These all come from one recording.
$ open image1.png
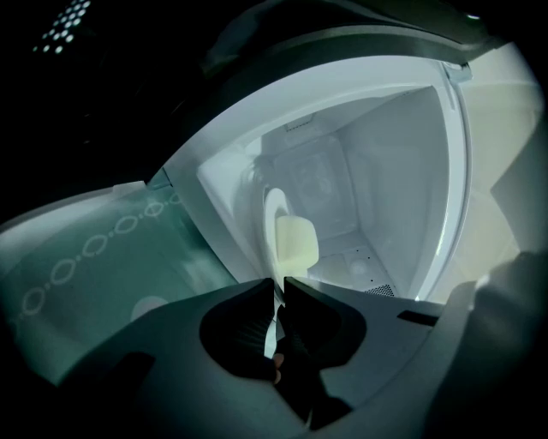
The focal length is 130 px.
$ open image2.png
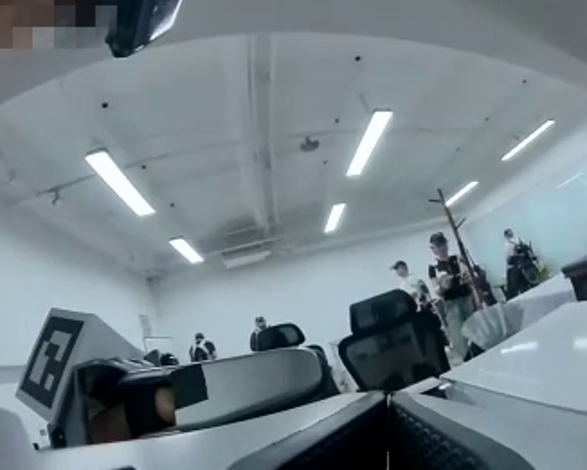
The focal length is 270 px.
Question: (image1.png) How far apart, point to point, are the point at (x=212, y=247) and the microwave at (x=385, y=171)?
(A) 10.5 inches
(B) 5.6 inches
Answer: A

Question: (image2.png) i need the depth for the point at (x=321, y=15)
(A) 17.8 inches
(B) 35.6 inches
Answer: B

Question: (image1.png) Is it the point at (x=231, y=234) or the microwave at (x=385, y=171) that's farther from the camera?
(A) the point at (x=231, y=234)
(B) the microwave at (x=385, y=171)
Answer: B

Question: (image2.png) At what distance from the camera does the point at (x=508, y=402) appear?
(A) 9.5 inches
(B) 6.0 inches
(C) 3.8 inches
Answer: B

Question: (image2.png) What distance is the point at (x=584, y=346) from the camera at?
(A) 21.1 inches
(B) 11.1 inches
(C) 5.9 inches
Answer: C

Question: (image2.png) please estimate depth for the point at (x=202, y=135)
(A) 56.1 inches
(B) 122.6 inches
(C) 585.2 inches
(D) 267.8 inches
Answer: B

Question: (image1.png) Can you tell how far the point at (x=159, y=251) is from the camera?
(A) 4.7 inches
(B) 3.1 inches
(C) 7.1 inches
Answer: B

